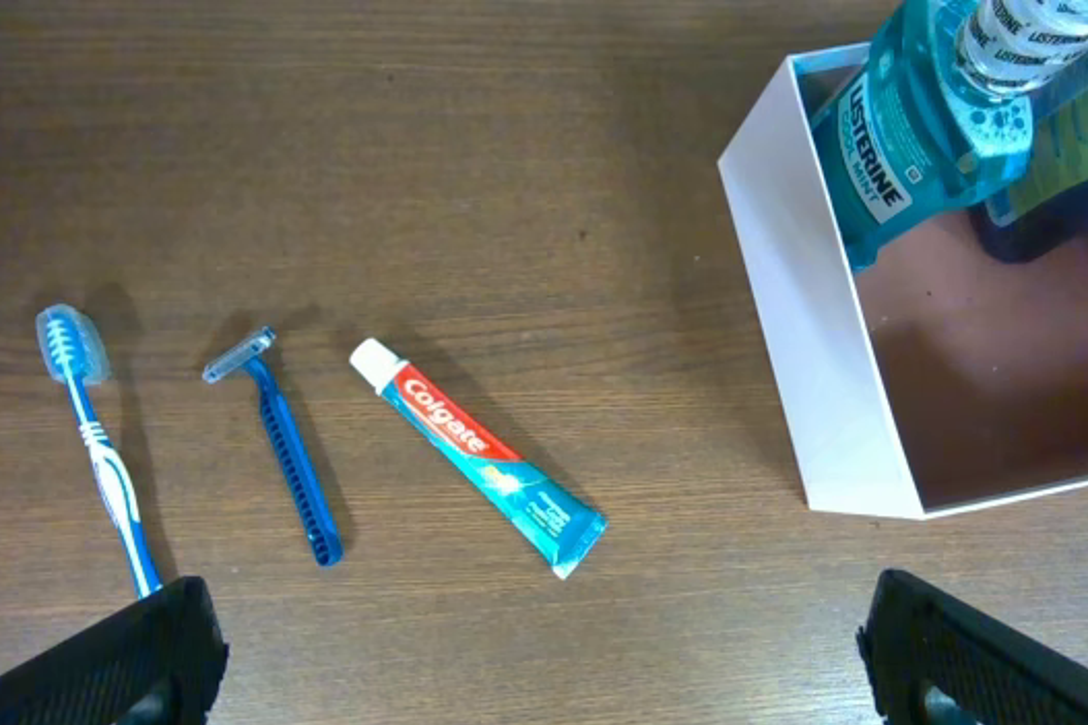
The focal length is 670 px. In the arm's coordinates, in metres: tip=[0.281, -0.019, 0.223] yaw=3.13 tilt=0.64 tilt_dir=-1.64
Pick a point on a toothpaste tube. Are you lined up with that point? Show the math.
Toothpaste tube: pixel (554, 519)
Where the gripper would land if it went straight down: (525, 534)
Offset right in the image ≈ 0.013 m
Offset up in the image ≈ 0.006 m
Image right, in the arm's axes = (cos(yaw), sin(yaw)) = (cos(3.13), sin(3.13)) = (-1.000, 0.012)
Image up, in the arm's axes = (-sin(yaw), cos(yaw)) = (-0.012, -1.000)
Move = offset right × image right + offset up × image up = 0.013 × (-1.000, 0.012) + 0.006 × (-0.012, -1.000) = (-0.013, -0.006) m
New position = tip + move = (0.281, -0.019) + (-0.013, -0.006) = (0.268, -0.025) m
Length of the move = √((-0.013)² + (-0.006)²) = 0.014 m
Lined up (within 0.02 m)? 0.014 < 0.02, so yes
